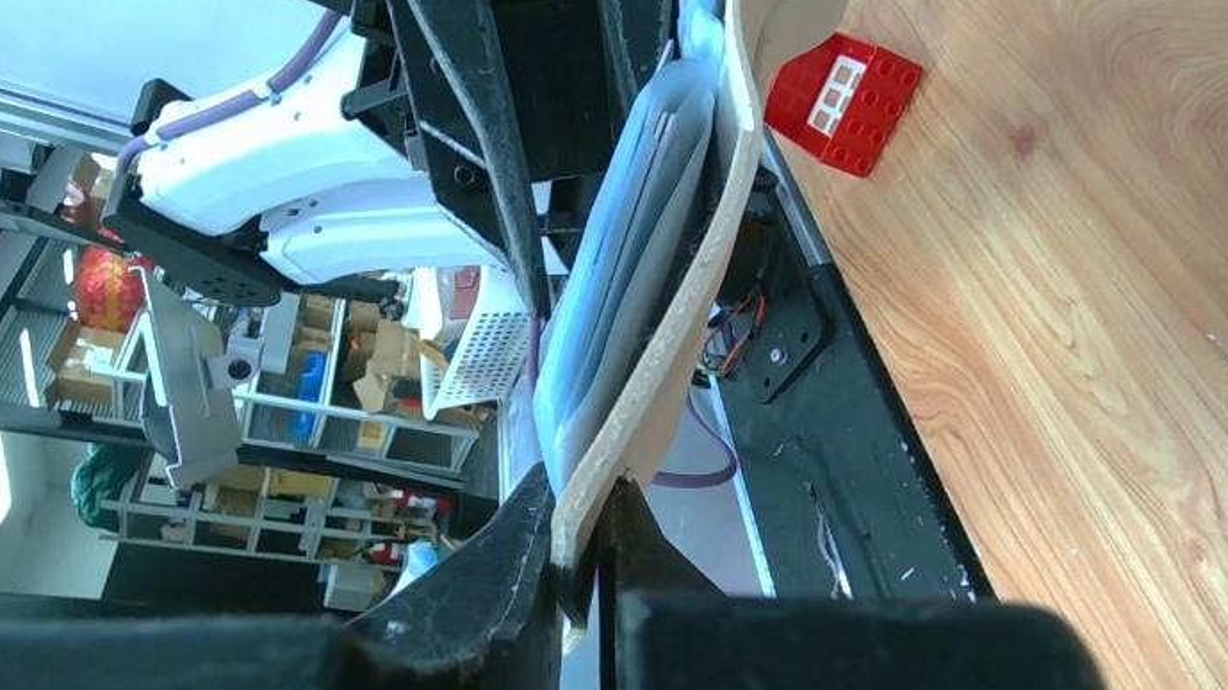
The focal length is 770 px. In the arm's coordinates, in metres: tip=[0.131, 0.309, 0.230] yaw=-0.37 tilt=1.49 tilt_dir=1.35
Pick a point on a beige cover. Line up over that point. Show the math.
Beige cover: at (706, 254)
Going straight down, the gripper lands at: (1226, 605)
Gap right in the image ≈ 0.054 m, ignoring height (the point only appears left of the landing spot because of the viewpoint)
Gap up in the image ≈ 0.015 m
Image right, in the arm's axes = (cos(yaw), sin(yaw)) = (cos(-0.37), sin(-0.37)) = (0.932, -0.362)
Image up, in the arm's axes = (-sin(yaw), cos(yaw)) = (0.362, 0.932)
Move = gap right × image right + gap up × image up = 0.054 × (0.932, -0.362) + 0.015 × (0.362, 0.932) = (0.056, -0.006) m
New position = tip + move = (0.131, 0.309) + (0.056, -0.006) = (0.187, 0.303) m
Length of the move = √(0.056² + (-0.006)²) = 0.056 m
Lined up already (within 0.02 m)? 0.056 ≥ 0.02, so no
